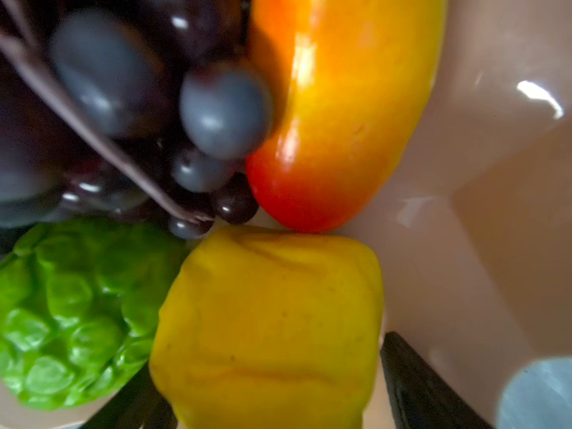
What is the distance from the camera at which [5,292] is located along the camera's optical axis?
0.072 metres

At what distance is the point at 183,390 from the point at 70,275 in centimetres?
5.0

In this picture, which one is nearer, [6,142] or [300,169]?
[6,142]

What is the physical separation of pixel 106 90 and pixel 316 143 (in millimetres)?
46

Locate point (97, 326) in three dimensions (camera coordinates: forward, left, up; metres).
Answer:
(0.076, 0.058, -0.032)

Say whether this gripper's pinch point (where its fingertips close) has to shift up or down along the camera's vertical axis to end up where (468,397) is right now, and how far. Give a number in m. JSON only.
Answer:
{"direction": "down", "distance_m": 0.052}

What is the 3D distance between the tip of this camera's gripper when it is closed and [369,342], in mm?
39

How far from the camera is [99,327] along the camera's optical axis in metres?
0.076

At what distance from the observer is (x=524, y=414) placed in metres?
0.140

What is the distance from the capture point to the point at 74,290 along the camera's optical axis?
2.95 inches

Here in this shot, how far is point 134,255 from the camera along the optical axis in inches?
3.46

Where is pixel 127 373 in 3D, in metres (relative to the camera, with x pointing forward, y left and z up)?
(0.084, 0.054, -0.051)

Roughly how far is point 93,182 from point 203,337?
0.044 metres

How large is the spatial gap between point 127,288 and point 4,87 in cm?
6.0

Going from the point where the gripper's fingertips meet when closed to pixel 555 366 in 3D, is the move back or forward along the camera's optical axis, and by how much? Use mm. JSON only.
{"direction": "forward", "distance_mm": 30}

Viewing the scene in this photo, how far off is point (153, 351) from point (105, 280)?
0.030m

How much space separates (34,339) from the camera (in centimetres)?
7.2

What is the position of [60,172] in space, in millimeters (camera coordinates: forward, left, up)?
(52, 49, 8)

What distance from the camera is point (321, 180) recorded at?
0.070 metres

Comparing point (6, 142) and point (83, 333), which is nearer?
point (6, 142)

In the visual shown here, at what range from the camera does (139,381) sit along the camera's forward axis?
7.1cm

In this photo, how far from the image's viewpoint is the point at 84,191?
0.056m

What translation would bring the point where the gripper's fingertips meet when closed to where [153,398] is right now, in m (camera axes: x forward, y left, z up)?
(-0.023, 0.041, -0.002)

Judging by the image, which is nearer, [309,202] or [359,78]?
[359,78]

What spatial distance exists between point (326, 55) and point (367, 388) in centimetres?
7.8
